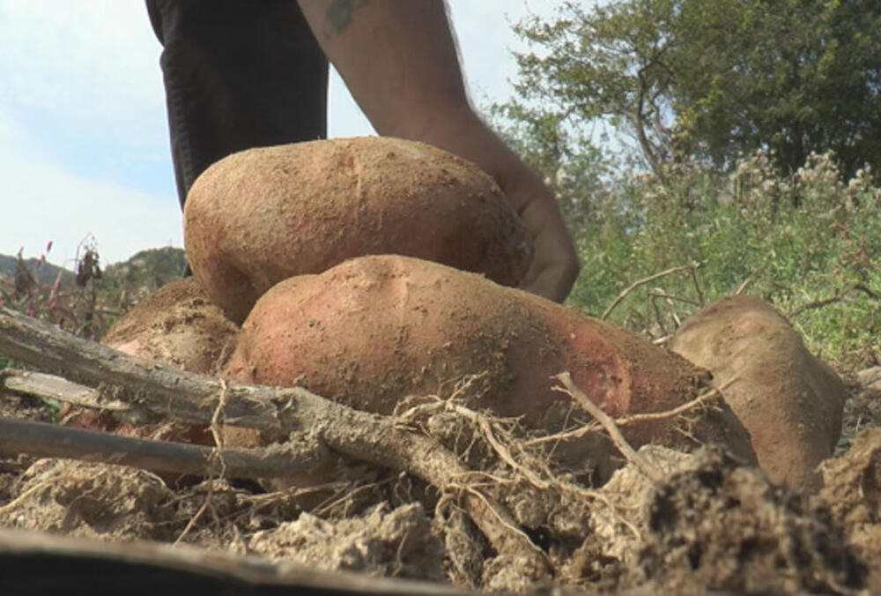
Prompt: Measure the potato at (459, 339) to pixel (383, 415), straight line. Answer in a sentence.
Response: My estimate is 0.046 m.

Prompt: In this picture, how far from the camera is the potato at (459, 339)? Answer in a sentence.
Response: The depth is 0.666 m.

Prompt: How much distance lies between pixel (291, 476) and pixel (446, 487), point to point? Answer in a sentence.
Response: That's roughly 0.065 m.

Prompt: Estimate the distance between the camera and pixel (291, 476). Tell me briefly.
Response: 0.642 m.

